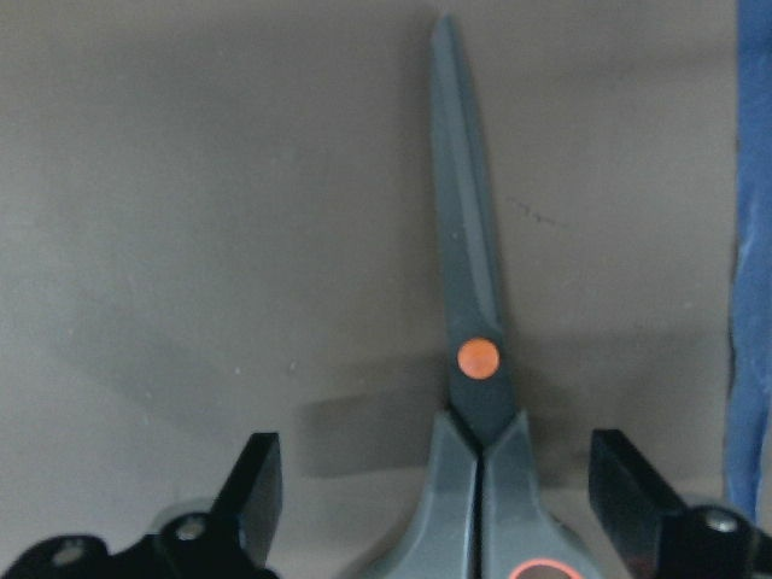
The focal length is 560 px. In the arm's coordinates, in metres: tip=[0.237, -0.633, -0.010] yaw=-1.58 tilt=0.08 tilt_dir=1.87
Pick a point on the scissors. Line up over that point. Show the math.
Scissors: pixel (480, 525)
Where the gripper would land: (432, 491)
Offset right in the picture ≈ 0.013 m
Offset up in the picture ≈ -0.002 m
Picture right, in the arm's axes = (cos(yaw), sin(yaw)) = (cos(-1.58), sin(-1.58)) = (-0.009, -1.000)
Picture up, in the arm's axes = (-sin(yaw), cos(yaw)) = (1.000, -0.009)
Move = offset right * picture right + offset up * picture up = 0.013 * (-0.009, -1.000) + (-0.002) * (1.000, -0.009) = (-0.002, -0.013) m
Target = tip + move = (0.237, -0.633) + (-0.002, -0.013) = (0.235, -0.646) m
Distance to move = sqrt((-0.002)^2 + (-0.013)^2) = 0.013 m
Lined up before the move (within 0.02 m)? 0.013 < 0.02, so yes
